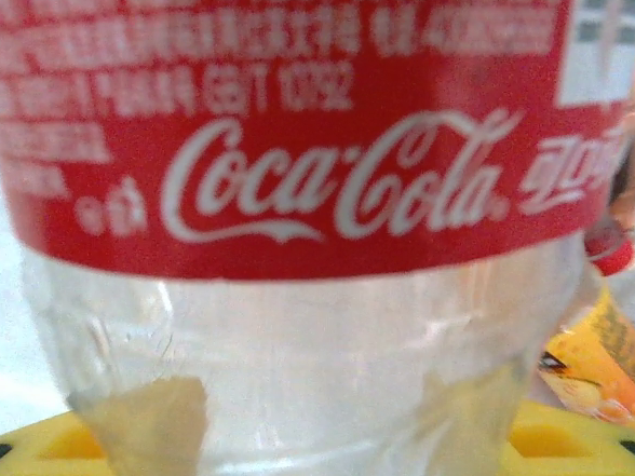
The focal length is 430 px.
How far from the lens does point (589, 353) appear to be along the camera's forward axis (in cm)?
21.0

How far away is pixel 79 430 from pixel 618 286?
0.339m

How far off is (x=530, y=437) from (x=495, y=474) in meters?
0.016

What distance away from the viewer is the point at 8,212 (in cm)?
16.7

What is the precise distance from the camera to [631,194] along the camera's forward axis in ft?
0.799

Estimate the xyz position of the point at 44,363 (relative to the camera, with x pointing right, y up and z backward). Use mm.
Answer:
(-114, -52, -173)

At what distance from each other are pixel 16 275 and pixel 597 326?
0.861ft

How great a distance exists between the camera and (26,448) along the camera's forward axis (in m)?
0.061

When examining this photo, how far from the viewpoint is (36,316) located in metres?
0.172

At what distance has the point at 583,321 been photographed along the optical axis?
20.3cm

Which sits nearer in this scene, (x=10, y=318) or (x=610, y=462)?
(x=610, y=462)

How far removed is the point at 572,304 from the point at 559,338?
1.8 centimetres

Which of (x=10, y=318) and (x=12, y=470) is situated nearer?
(x=12, y=470)

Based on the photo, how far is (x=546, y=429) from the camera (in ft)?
0.228

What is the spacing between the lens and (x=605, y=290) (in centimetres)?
21.0

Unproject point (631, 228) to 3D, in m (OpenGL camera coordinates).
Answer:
(0.184, 0.006, -0.250)

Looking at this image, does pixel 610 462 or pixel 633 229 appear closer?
pixel 610 462
